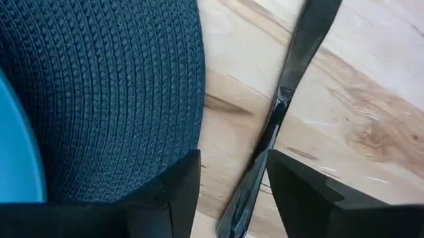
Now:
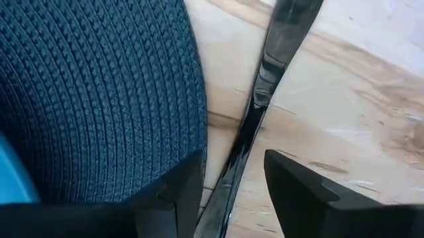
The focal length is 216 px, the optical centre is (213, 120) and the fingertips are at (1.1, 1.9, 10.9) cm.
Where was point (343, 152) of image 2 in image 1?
[315, 141]
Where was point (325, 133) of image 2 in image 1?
[302, 123]
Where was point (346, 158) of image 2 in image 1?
[317, 147]
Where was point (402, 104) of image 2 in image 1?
[364, 105]
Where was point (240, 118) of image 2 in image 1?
[231, 102]
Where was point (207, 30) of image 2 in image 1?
[212, 22]
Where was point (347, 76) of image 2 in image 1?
[323, 76]
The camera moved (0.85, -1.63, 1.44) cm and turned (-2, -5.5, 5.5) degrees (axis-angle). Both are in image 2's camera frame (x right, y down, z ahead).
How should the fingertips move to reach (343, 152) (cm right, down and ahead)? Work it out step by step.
In image 1: (315, 141)
Lens distortion: small
Without the rotation = (315, 141) rotated by (2, 5.5, -5.5) degrees = (343, 123)
Shift in y = 123 - 152 = -29 px
Pixels from centre = 123 - 120 = 3 px
Depth = (focal length * move down - pixels from centre * move ahead) / shift = (216 * (-1.63) - 3 * 1.44) / (-29) = (-352.08 - 4.32) / (-29) = -356.4 / (-29) = 12.3 cm
Right of the camera = (x - centre x) * depth / focal length = (343 - 213) * 12.3 / 216 = 7.4 cm
Down from the camera = (y - centre y) * depth / focal length = (152 - 120) * 12.3 / 216 = 1.8 cm
From the fingertips = (right, down, depth) - fingertips = (7.4, 1.8, 12.3) - (1.1, 1.9, 10.9) = (6.3, -0.1, 1.4) cm
Between the fingers? no
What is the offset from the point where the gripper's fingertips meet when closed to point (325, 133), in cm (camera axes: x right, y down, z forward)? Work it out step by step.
In image 1: (302, 123)
Lens distortion: small
Without the rotation = (302, 123) rotated by (2, 5.5, -5.5) degrees = (327, 105)
Shift in y = 105 - 133 = -28 px
Pixels from centre = 105 - 120 = -15 px
Depth = (focal length * move down - pixels from centre * move ahead) / shift = (216 * (-1.63) - (-15) * 1.44) / (-28) = (-352.08 - (-21.6)) / (-28) = -330.48 / (-28) = 11.8 cm
Right of the camera = (x - centre x) * depth / focal length = (325 - 213) * 11.8 / 216 = 6.1 cm
Down from the camera = (y - centre y) * depth / focal length = (133 - 120) * 11.8 / 216 = 0.7 cm
From the fingertips = (right, down, depth) - fingertips = (6.1, 0.7, 11.8) - (1.1, 1.9, 10.9) = (5.0, -1.2, 0.9) cm
Between the fingers? no
